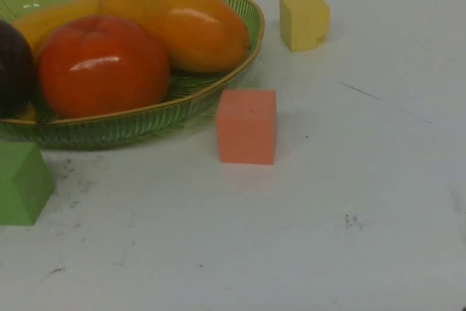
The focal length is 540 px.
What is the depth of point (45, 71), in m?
0.34
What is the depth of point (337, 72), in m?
0.45
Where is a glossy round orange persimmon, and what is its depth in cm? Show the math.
Pixel: (103, 60)
Edges: (39, 73), (167, 55)
Apparent span = √((167 − 39)² + (73 − 55)²) = 129 px
Actual span ≈ 8.3 cm
Distance from the camera = focal length × actual span ÷ apparent span = 540 × 8.3 ÷ 129 = 34.7 cm
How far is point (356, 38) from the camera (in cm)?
49.8
